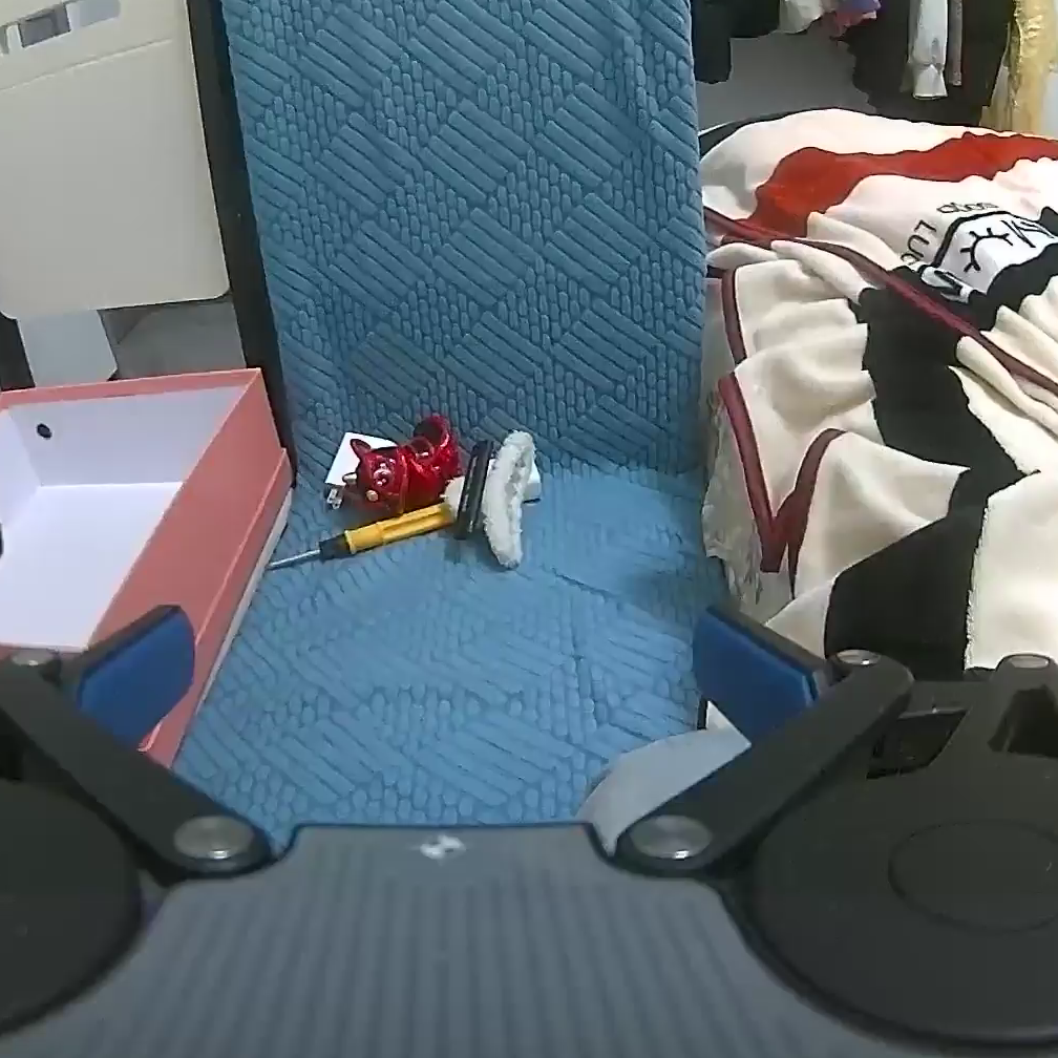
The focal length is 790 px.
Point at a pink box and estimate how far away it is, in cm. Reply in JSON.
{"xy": [138, 494], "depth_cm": 74.0}
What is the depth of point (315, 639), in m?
0.548
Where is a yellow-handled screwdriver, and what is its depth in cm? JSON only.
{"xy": [365, 537], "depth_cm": 62.2}
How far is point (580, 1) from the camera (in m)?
0.495
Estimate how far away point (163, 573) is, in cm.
48.1
